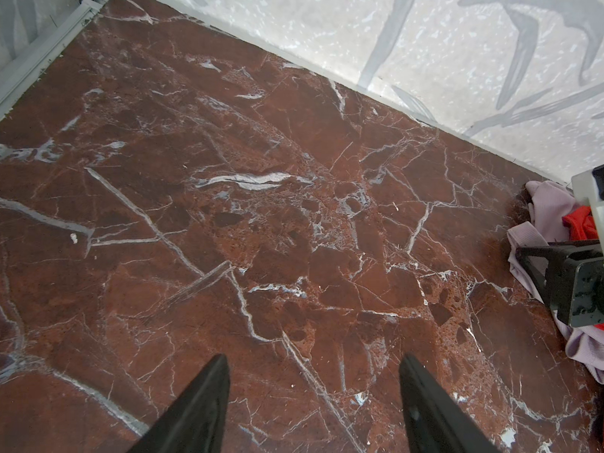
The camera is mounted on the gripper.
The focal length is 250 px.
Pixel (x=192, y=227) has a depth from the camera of 0.250 metres.
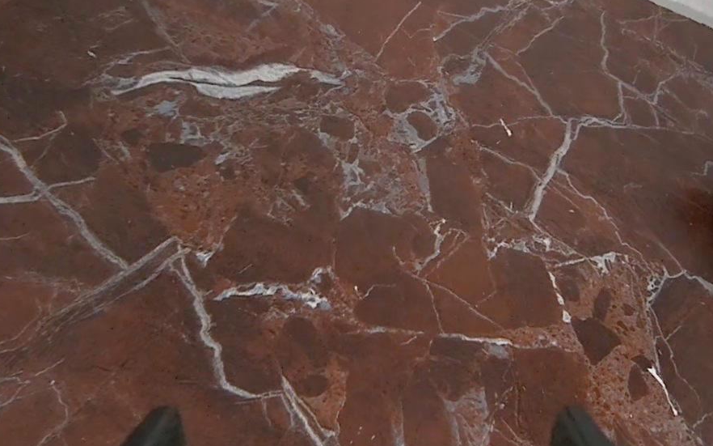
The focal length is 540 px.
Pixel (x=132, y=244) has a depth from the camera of 0.266 metres.
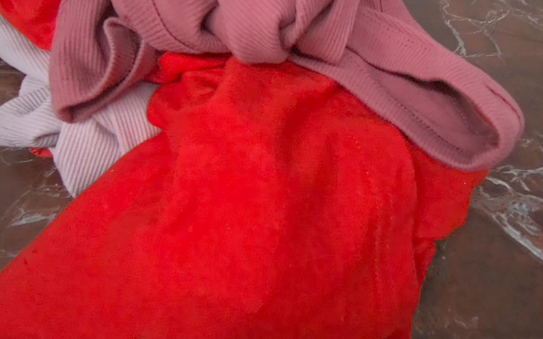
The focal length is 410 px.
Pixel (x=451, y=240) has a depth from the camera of 0.197 metres.
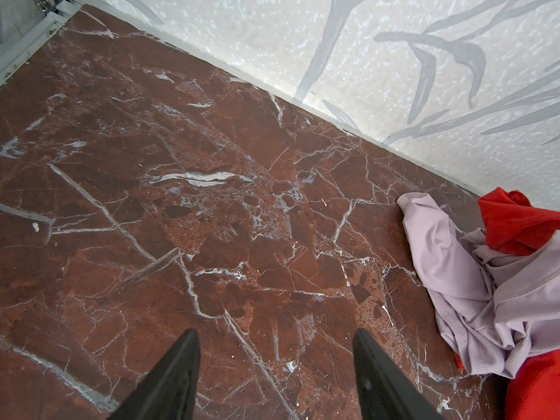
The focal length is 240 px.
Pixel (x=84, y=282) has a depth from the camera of 0.217 metres.
